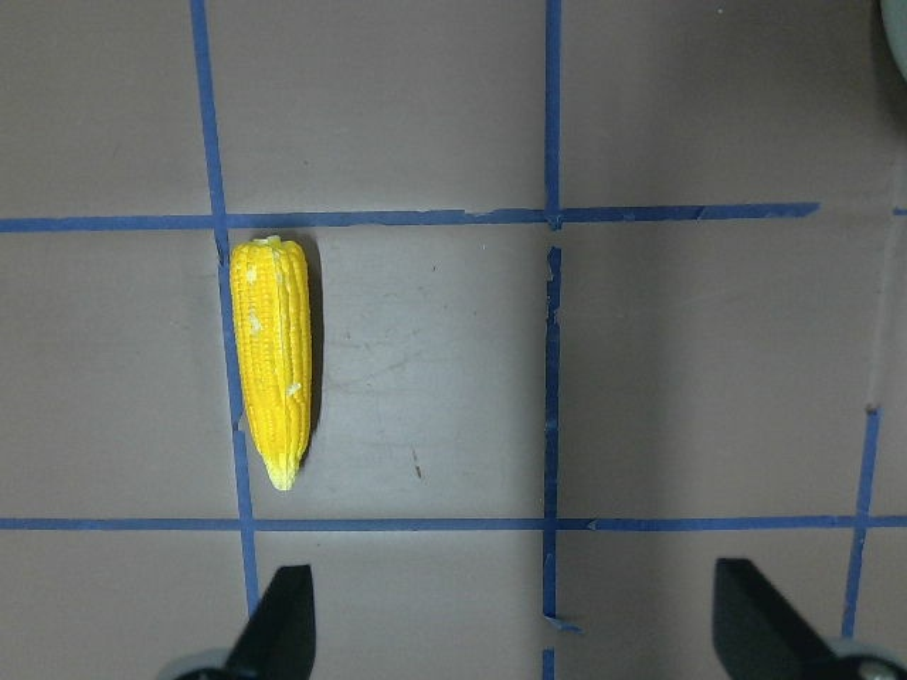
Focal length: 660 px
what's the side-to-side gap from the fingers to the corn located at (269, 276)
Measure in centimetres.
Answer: Left by 13.8 cm
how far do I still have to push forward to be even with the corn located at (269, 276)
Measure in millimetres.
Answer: 282 mm
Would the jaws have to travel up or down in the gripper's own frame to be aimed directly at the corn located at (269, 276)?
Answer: Up
